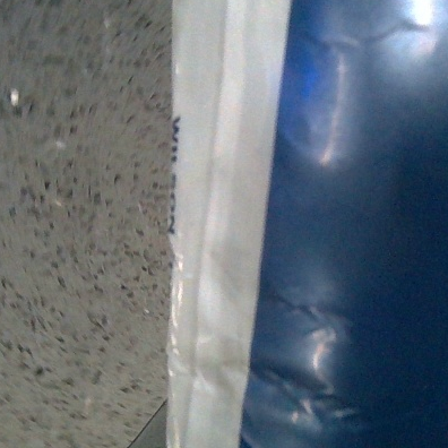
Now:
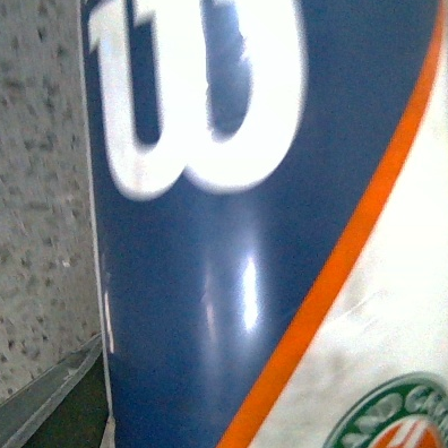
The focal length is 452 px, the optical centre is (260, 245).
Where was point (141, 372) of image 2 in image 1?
moved
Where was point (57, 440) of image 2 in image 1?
on the gripper
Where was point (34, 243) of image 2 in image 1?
[55, 93]
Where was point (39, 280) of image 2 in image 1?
[63, 127]
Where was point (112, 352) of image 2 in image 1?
on the gripper
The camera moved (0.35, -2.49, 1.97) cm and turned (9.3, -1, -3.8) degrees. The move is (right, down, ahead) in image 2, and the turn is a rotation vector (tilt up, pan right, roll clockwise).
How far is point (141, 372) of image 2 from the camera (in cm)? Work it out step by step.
Same point in image 1: it moved, so can't triangulate
Depth by eye ≈ 7.4 cm
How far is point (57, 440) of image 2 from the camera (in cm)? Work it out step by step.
Same point in image 1: it moves with the camera, so can't triangulate
Depth by eye ≈ 7.5 cm
